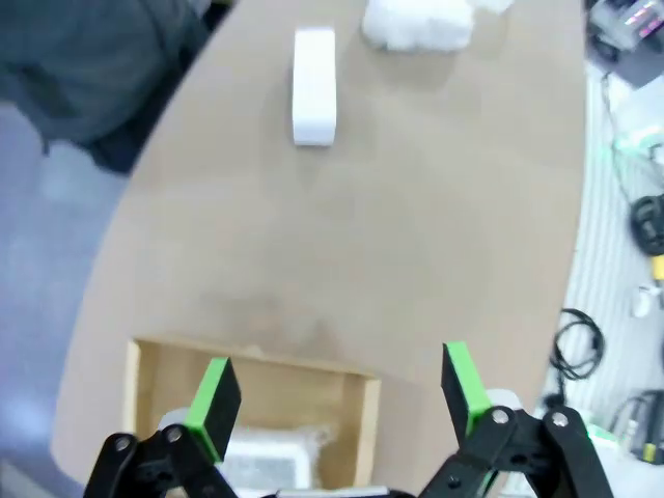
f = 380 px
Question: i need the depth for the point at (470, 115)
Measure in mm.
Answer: 488 mm.

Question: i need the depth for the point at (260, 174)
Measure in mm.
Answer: 441 mm.

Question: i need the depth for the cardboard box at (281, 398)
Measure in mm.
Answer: 409 mm.

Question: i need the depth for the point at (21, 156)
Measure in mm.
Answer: 1281 mm.

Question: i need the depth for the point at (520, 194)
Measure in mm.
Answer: 481 mm.

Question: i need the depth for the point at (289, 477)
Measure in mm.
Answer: 338 mm.

